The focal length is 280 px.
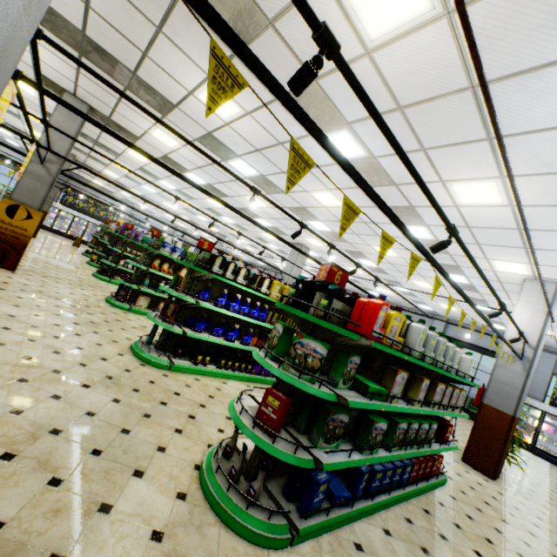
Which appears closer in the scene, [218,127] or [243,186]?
[218,127]

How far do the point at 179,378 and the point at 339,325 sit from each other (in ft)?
10.6

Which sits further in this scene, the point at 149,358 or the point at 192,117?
the point at 192,117

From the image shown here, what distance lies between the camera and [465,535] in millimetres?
3734

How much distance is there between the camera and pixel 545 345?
14.0 meters

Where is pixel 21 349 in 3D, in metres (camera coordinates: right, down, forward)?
(-3.46, 0.96, 3.75)

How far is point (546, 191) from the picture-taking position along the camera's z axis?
4211 mm

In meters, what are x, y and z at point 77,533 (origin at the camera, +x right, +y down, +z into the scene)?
(-1.34, 1.69, 1.85)

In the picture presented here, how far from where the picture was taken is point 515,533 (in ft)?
14.3

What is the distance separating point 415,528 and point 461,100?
526cm

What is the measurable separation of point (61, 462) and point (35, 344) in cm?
250

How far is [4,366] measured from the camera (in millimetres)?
3244

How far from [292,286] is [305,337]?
0.65 metres

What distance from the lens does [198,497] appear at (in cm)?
254

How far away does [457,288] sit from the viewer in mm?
3387

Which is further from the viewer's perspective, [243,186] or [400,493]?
[243,186]

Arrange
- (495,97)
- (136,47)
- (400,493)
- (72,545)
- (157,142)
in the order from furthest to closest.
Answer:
(157,142)
(136,47)
(400,493)
(495,97)
(72,545)

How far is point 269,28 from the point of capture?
11.4 ft

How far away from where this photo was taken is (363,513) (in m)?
3.14

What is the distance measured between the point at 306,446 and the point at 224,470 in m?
0.97

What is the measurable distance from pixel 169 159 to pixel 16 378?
849 centimetres

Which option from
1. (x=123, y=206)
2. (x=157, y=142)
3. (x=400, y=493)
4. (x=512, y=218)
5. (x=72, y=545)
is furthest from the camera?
(x=123, y=206)

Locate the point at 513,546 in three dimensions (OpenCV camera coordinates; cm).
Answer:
(337, 383, 399)
